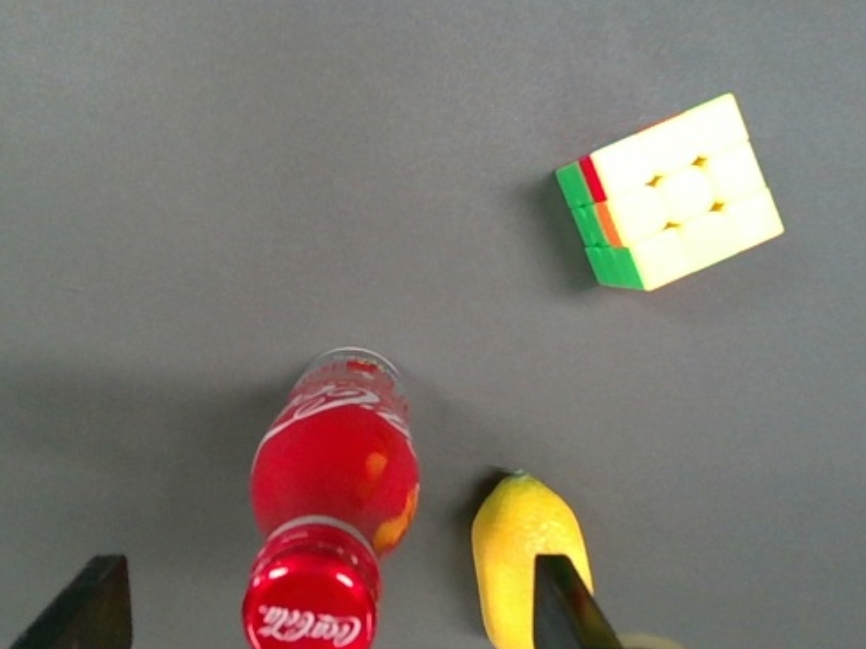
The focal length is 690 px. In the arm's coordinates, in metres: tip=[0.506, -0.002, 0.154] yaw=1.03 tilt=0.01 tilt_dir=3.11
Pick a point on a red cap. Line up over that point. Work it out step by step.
Red cap: pixel (310, 610)
Spot straight below the gripper: (324, 566)
Offset right in the image ≈ -0.001 m
Offset up in the image ≈ -0.001 m
Image right, in the arm's axes = (cos(yaw), sin(yaw)) = (cos(1.03), sin(1.03)) = (0.515, 0.857)
Image up, in the arm's axes = (-sin(yaw), cos(yaw)) = (-0.857, 0.515)
Move = offset right · image right + offset up · image up = -0.001 · (0.515, 0.857) + (-0.001) · (-0.857, 0.515) = (0.000, -0.001) m
New position = tip + move = (0.506, -0.002) + (0.000, -0.001) = (0.506, -0.003) m
Length of the move = √(0.000² + (-0.001)²) = 0.001 m
Lined up already (within 0.02 m)? 0.001 < 0.02, so yes
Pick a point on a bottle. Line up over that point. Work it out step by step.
Bottle: pixel (333, 489)
Spot straight below the gripper: (324, 566)
Offset right in the image ≈ 0.001 m
Offset up in the image ≈ 0.010 m
Image right, in the arm's axes = (cos(yaw), sin(yaw)) = (cos(1.03), sin(1.03)) = (0.515, 0.857)
Image up, in the arm's axes = (-sin(yaw), cos(yaw)) = (-0.857, 0.515)
Move = offset right · image right + offset up · image up = 0.001 · (0.515, 0.857) + 0.010 · (-0.857, 0.515) = (-0.008, 0.006) m
New position = tip + move = (0.506, -0.002) + (-0.008, 0.006) = (0.498, 0.004) m
Length of the move = √((-0.008)² + 0.006²) = 0.010 m
Lined up already (within 0.02 m)? 0.010 < 0.02, so yes
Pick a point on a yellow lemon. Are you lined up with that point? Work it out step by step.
Yellow lemon: pixel (523, 521)
Spot straight below the gripper: (324, 566)
Offset right in the image ≈ 0.073 m
Offset up in the image ≈ -0.044 m, after correcting for the viewing angle (in raw pixels, the point is above the landing spot)
Image right, in the arm's axes = (cos(yaw), sin(yaw)) = (cos(1.03), sin(1.03)) = (0.515, 0.857)
Image up, in the arm's axes = (-sin(yaw), cos(yaw)) = (-0.857, 0.515)
Move = offset right · image right + offset up · image up = 0.073 · (0.515, 0.857) + (-0.044) · (-0.857, 0.515) = (0.075, 0.040) m
New position = tip + move = (0.506, -0.002) + (0.075, 0.040) = (0.581, 0.038) m
Length of the move = √(0.075² + 0.040²) = 0.085 m
Lined up (within 0.02 m)? 0.085 ≥ 0.02, so no
